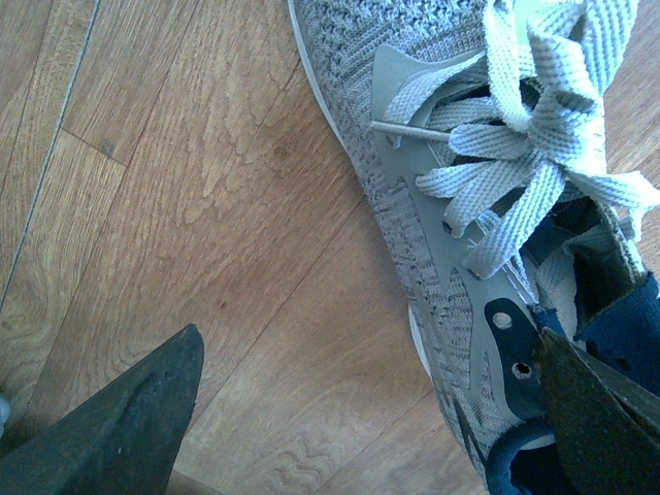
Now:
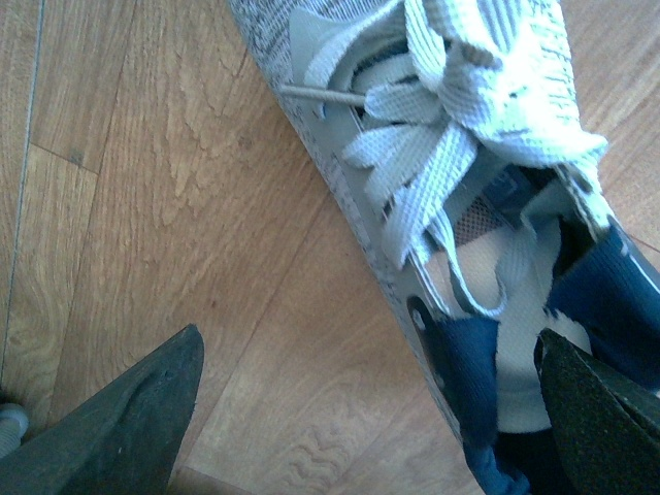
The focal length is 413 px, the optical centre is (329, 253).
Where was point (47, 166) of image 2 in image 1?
[75, 153]
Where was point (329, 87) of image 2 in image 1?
[411, 122]
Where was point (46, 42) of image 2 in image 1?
[97, 35]
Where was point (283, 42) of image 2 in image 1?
[364, 73]
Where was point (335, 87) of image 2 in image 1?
[415, 122]
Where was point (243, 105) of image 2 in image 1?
[285, 117]
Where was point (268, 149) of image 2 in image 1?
[302, 161]
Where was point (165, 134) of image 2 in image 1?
[202, 136]
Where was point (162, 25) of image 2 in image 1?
[217, 33]
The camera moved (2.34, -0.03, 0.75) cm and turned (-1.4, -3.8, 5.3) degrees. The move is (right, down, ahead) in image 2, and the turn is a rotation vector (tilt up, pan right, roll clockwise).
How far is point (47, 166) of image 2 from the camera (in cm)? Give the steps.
In image 1: (75, 153)
Lens distortion: small
With the camera's turn undone = (75, 153) rotated by (1.4, 3.8, -5.3) degrees = (102, 168)
Disparity in x = 102 - 47 = 55 px
Pixels from centre = 102 - 329 = -227 px
Depth = (focal length * move right - pixels from centre * move ahead) / disparity = (413 * 2.34 - (-227) * 0.75) / 55 = (966.42 - (-170.25)) / 55 = 1136.67 / 55 = 20.7 cm
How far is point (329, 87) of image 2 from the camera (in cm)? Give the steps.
In image 1: (411, 122)
Lens distortion: small
With the camera's turn undone = (411, 122) rotated by (1.4, 3.8, -5.3) degrees = (427, 100)
Disparity in x = 427 - 329 = 98 px
Pixels from centre = 427 - 329 = 98 px
Depth = (focal length * move right - pixels from centre * move ahead) / disparity = (413 * 2.34 - 98 * 0.75) / 98 = (966.42 - 73.5) / 98 = 892.92 / 98 = 9.1 cm
